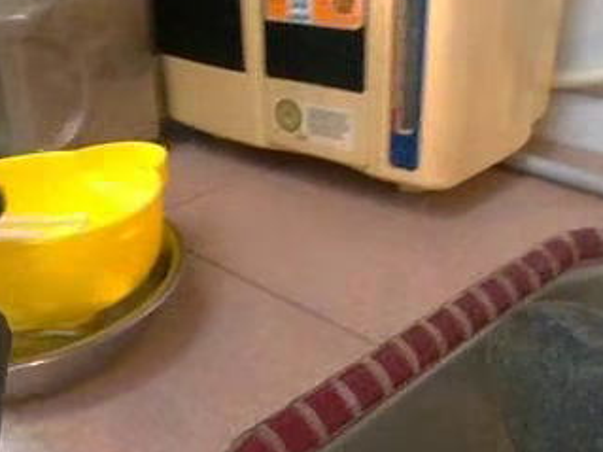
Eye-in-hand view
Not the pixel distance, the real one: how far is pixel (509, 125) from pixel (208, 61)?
Around 18.6 cm
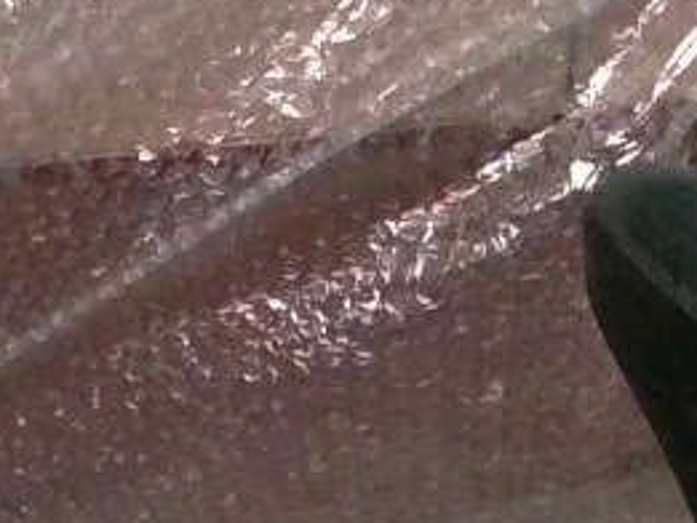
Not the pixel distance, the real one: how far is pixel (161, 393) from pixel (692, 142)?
Around 18.7 cm
